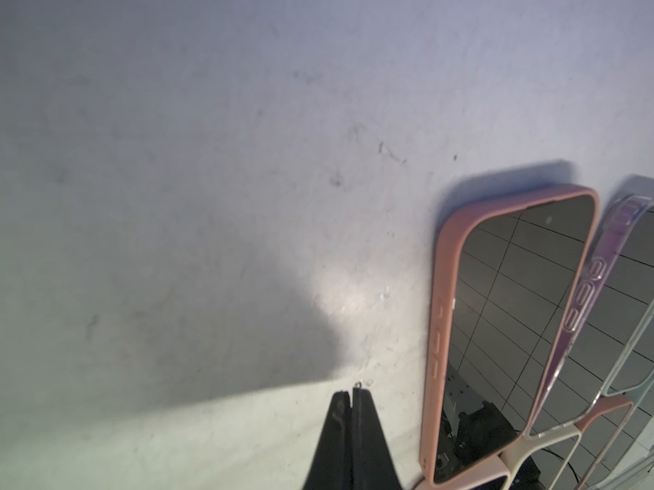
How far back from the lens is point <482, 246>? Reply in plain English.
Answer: Point <482, 246> appears at a camera distance of 3.7 in.
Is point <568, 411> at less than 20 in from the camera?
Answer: Yes
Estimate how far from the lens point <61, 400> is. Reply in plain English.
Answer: From the viewpoint of this photo, point <61, 400> is 2.9 in away.
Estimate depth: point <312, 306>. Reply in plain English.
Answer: The camera depth at point <312, 306> is 3.5 in.
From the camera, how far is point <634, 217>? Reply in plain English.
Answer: Measured from the camera, point <634, 217> is 4.7 in away.
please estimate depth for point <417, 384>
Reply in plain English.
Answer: Seen from the camera, point <417, 384> lies at a depth of 4.9 in.
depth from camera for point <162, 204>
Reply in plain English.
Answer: The estimated depth of point <162, 204> from the camera is 2.5 in.
